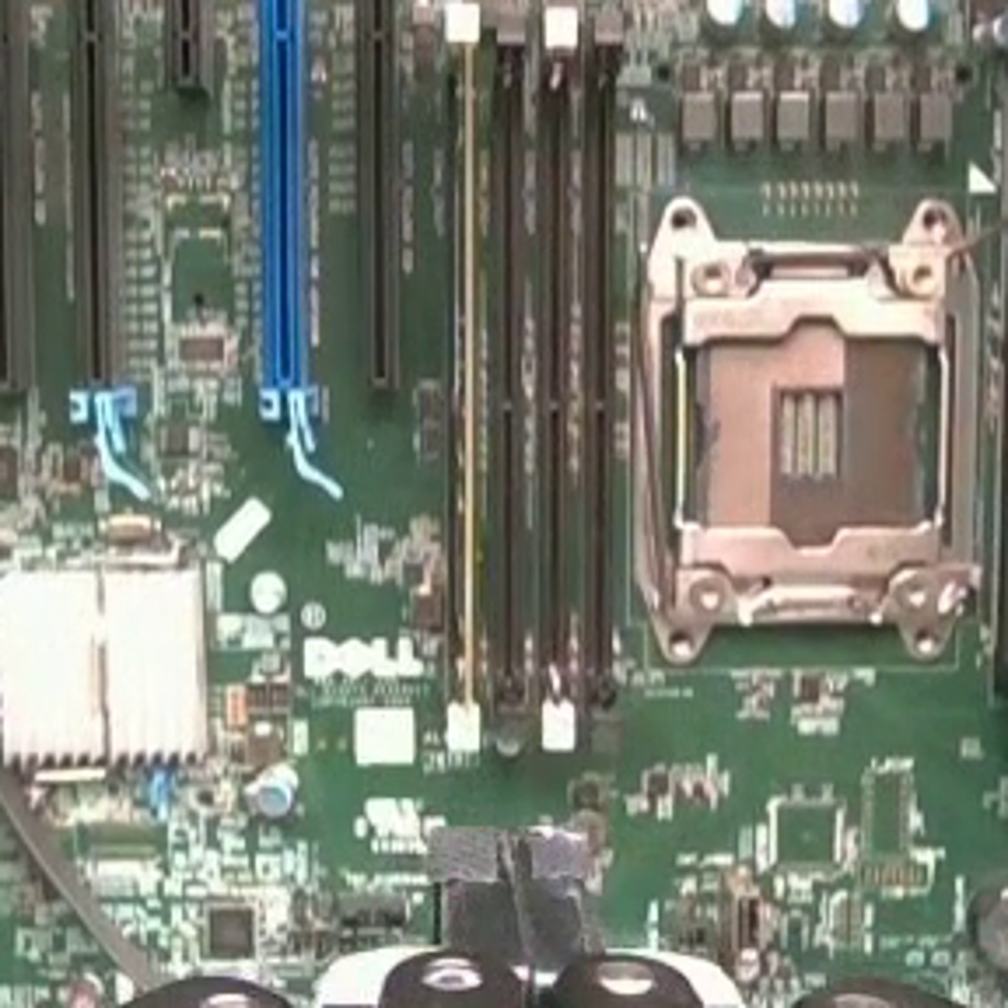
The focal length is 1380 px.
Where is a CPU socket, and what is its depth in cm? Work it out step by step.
Pixel: (803, 365)
Opposite edges: (806, 243), (806, 624)
Apparent size = 624 - 243 = 381 px
True size ≈ 8.5 cm
Depth = focal length * true size / apparent size = 1380 * 8.5 / 381 = 30.8 cm
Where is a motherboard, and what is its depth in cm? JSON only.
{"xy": [537, 390], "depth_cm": 30.7}
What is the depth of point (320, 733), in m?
0.315
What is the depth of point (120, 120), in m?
0.302
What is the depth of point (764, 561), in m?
0.307
